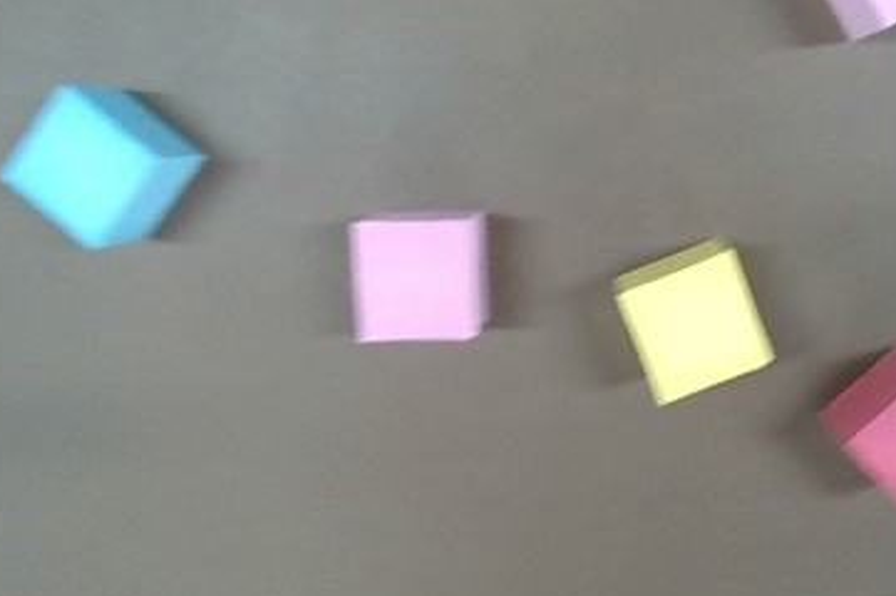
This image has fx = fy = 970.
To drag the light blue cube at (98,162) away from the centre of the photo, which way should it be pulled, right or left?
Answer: left
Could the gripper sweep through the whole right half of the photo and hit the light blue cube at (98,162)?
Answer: no
